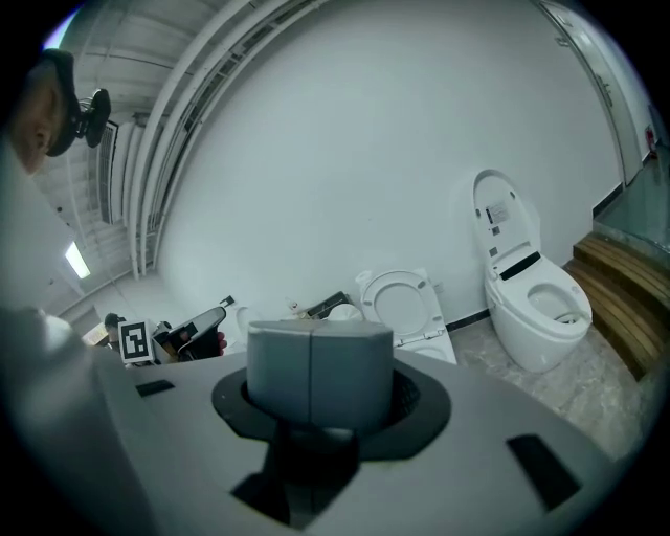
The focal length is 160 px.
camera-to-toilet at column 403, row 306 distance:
71.3 cm
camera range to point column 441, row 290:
91.5 cm
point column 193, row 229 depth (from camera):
139.4 cm
